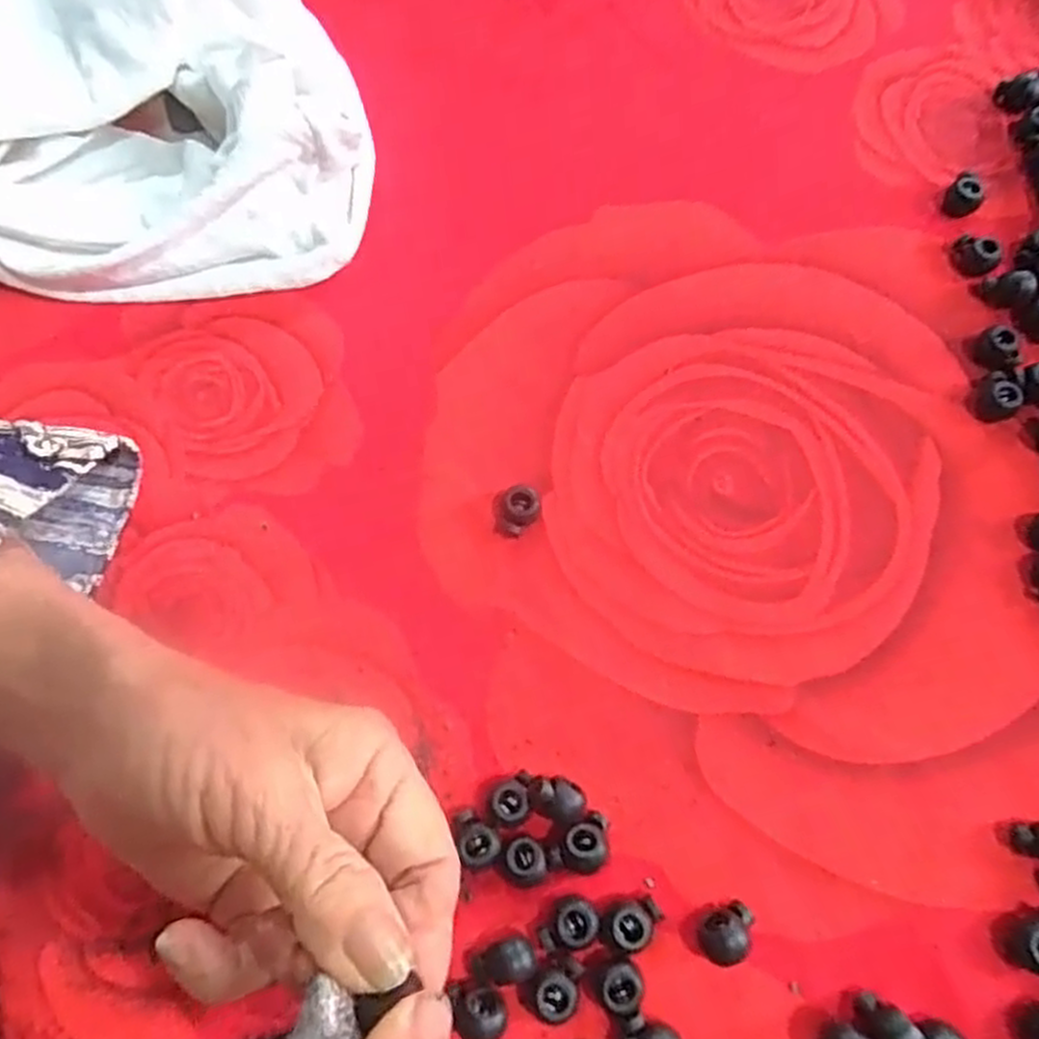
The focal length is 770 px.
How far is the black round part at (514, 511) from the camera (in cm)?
29.0
